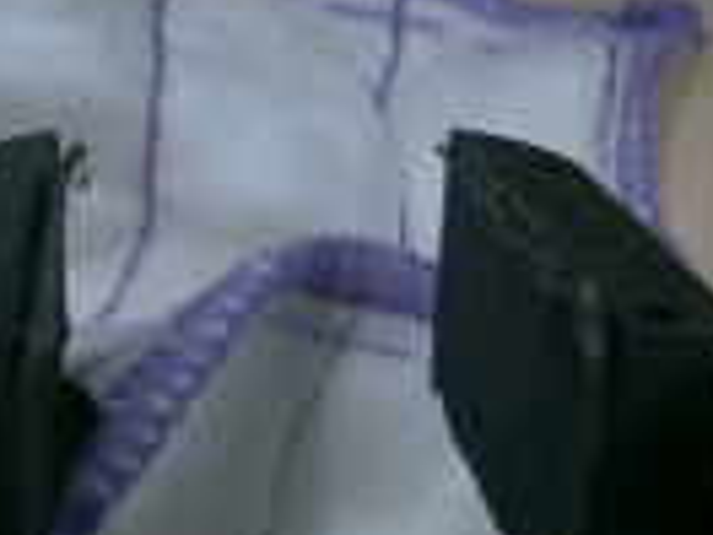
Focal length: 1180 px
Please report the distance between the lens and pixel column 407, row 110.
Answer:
17.8 centimeters
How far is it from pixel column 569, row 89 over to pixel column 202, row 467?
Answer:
8.6 centimeters
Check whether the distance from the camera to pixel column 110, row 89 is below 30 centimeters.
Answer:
yep
